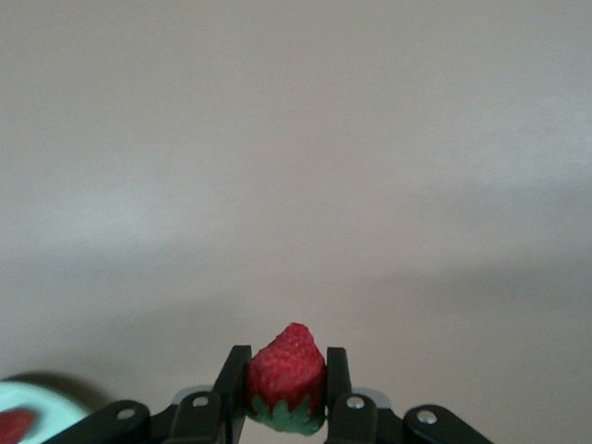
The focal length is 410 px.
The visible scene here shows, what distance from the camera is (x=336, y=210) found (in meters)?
0.33

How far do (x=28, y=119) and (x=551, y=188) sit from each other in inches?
16.96

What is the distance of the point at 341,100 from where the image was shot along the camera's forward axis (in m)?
0.33

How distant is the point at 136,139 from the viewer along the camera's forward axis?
1.129 ft

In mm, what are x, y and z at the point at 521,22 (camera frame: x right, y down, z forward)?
(174, -154, 311)

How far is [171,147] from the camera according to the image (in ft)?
1.12

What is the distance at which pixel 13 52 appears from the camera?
35.3 centimetres

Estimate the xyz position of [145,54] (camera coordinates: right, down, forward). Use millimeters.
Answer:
(-122, -136, 340)

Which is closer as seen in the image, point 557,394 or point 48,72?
point 557,394

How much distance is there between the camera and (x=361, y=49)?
0.32 meters

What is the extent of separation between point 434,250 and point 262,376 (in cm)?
22.2

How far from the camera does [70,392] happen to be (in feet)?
1.18

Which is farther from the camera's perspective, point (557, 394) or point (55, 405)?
point (55, 405)

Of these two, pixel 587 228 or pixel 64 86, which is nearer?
pixel 587 228

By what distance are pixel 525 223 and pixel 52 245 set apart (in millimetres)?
391

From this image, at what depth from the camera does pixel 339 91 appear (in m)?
0.33

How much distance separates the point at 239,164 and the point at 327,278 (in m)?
0.12

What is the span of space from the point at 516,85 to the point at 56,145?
37.7 cm

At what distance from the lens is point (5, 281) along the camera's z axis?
14.27 inches

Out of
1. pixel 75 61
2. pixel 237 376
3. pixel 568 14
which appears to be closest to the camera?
pixel 237 376

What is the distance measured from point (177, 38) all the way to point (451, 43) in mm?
218

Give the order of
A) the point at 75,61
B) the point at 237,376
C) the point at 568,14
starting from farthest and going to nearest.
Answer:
1. the point at 75,61
2. the point at 568,14
3. the point at 237,376

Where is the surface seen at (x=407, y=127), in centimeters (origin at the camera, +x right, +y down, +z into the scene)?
(8.8, -7.4, 32.1)
